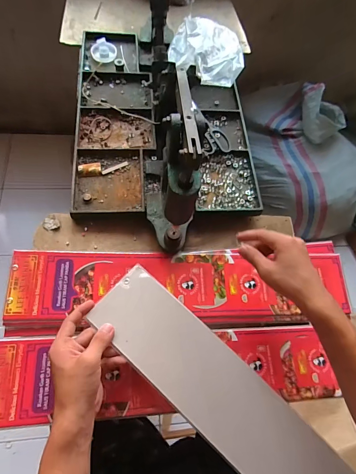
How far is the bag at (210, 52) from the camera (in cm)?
75.2
